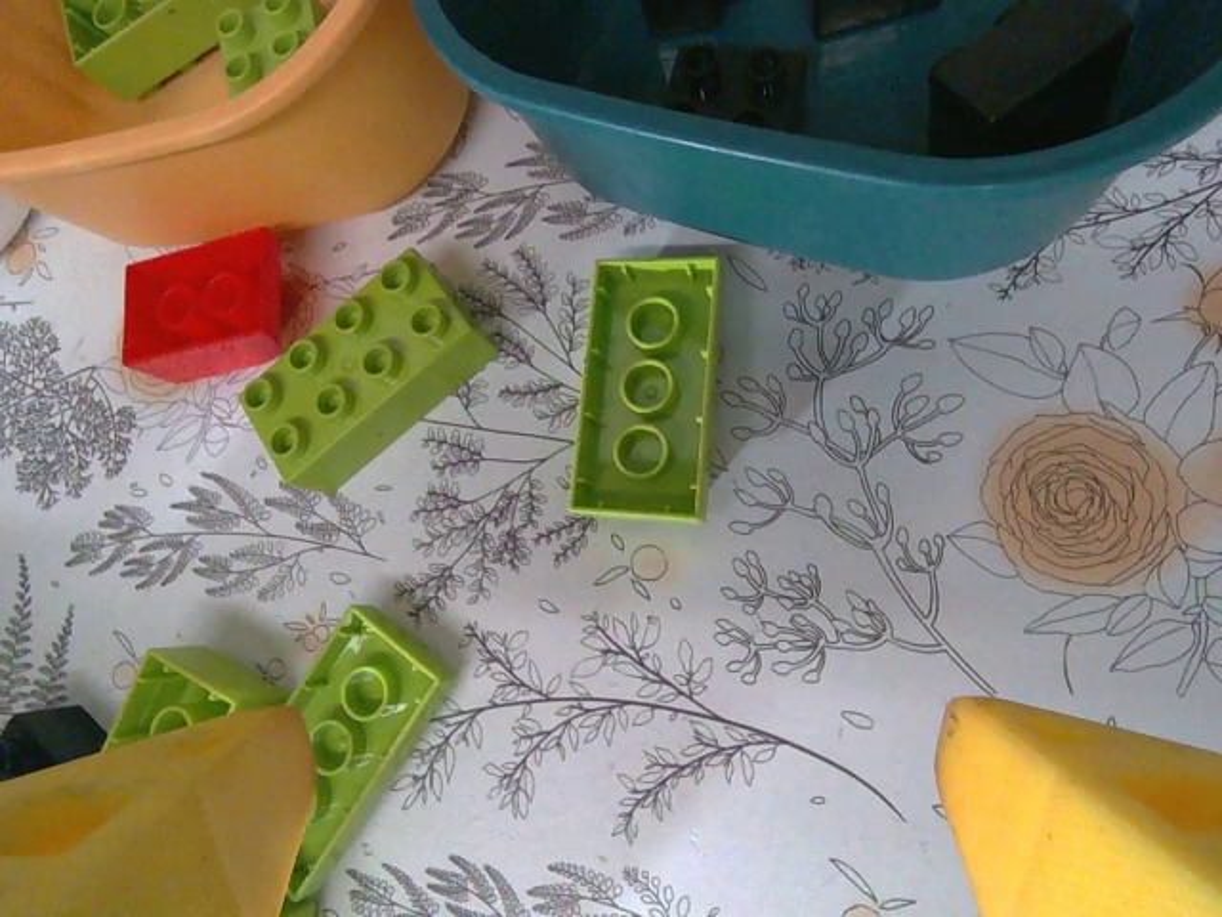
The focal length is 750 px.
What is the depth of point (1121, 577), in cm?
15.7
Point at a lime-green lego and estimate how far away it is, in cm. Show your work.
Pixel: (652, 352)
Edge pixels: (637, 517), (659, 258)
Span in the image = √((659 − 637)² + (517 − 258)²) = 260 px
Real span ≈ 6.4 cm
Depth = focal length × real span / span in the image = 750 × 6.4 / 260 = 18.5 cm
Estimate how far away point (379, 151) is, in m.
0.19
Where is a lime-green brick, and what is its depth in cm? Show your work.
Pixel: (396, 348)
Edge pixels: (270, 453), (453, 300)
Span in the image = √((453 − 270)² + (453 − 300)²) = 239 px
Real span ≈ 6.2 cm
Depth = focal length × real span / span in the image = 750 × 6.2 / 239 = 19.5 cm
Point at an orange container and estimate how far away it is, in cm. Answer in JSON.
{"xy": [350, 125], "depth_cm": 17.9}
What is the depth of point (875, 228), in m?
0.14
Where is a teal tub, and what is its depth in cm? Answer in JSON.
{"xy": [846, 191], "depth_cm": 12.6}
